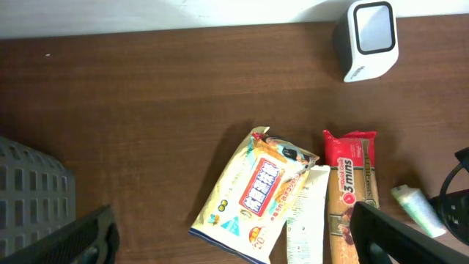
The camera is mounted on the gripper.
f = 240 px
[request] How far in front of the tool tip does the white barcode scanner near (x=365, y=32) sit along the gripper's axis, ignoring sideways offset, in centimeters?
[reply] around 37.5 centimeters
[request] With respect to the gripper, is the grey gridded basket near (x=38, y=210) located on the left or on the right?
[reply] left
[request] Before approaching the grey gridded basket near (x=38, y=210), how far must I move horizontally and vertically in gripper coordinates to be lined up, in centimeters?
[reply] left by 24.7 centimeters and down by 14.5 centimeters
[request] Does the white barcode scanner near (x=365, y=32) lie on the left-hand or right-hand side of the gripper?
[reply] right
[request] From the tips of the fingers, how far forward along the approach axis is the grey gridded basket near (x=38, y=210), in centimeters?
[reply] around 15.1 centimeters
